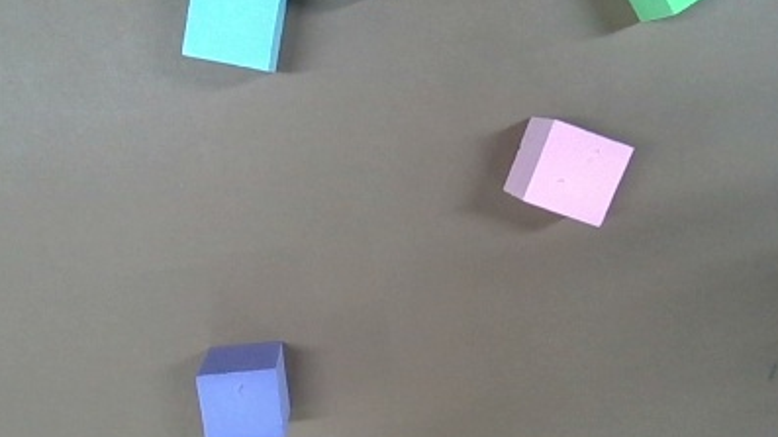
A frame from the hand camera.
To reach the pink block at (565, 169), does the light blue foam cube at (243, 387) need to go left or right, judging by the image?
Right

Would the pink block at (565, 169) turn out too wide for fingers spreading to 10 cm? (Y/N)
N

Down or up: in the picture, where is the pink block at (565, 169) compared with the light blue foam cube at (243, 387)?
Up

